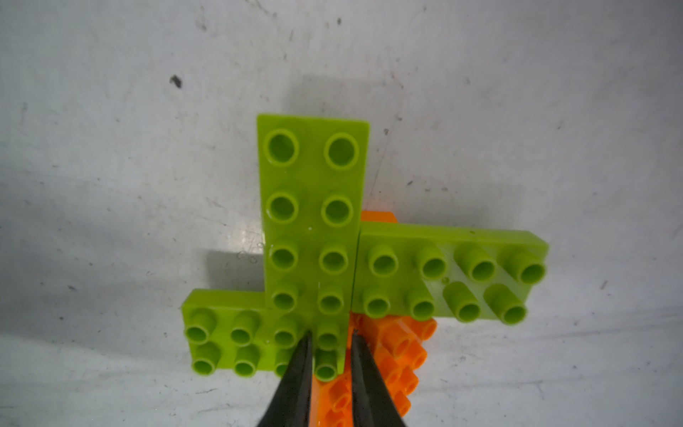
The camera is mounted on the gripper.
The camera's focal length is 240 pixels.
> If the photo were rotated 180 degrees, which side of the orange stepped stem @ (399, 355) would the green brick @ (237, 332) be on, left or right?
right
> After mirroring the image horizontally, which of the two has the larger x coordinate, the green brick @ (237, 332) or the orange stepped stem @ (399, 355)?
the green brick
